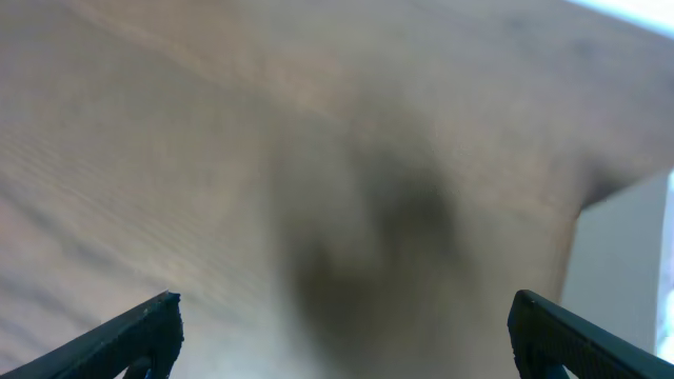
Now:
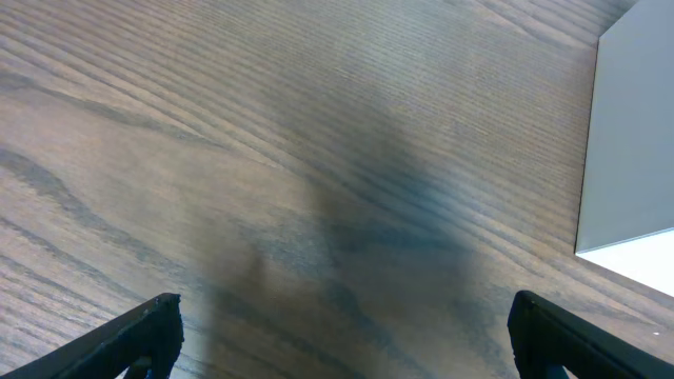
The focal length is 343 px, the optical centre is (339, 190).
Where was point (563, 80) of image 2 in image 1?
[545, 251]
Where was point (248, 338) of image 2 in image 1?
out of view
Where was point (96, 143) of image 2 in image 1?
hidden
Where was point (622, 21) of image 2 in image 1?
[601, 202]
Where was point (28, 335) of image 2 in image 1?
out of view
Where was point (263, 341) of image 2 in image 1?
out of view
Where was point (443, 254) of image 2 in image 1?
out of view
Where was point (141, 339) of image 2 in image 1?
on the gripper
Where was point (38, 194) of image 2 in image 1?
hidden
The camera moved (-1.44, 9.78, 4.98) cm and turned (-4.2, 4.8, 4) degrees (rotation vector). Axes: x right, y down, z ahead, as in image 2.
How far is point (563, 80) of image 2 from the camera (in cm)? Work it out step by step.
In image 1: (545, 251)
Lens distortion: small
With the camera's turn undone = (545, 251) rotated by (4.2, -4.8, -4) degrees = (509, 210)
Disparity in y = 210 − 80 = 130 px
Pixels from centre = 210 − 190 = 20 px
Depth = (focal length × move down − pixels from centre × move ahead) ÷ disparity = (343 × 9.78 − 20 × 4.98) ÷ 130 = (3354.54 − 99.6) ÷ 130 = 3254.94 ÷ 130 = 25.0 cm
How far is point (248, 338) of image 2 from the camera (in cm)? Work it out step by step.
In image 1: out of view, so can't triangulate
Estimated depth ≈ 15.7 cm
